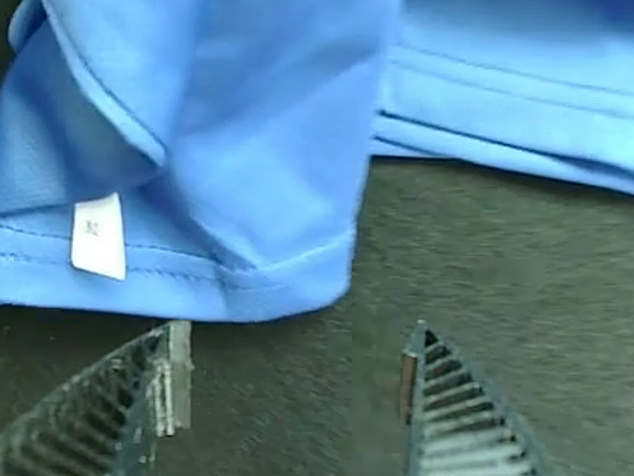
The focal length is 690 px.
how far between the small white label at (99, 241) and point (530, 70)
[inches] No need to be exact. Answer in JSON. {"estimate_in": 4}
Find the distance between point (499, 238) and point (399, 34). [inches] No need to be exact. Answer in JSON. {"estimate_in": 2}
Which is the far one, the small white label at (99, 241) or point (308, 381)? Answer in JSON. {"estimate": "point (308, 381)"}
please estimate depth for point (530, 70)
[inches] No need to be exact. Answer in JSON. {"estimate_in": 6}
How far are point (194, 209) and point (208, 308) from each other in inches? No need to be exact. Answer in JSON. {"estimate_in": 1}
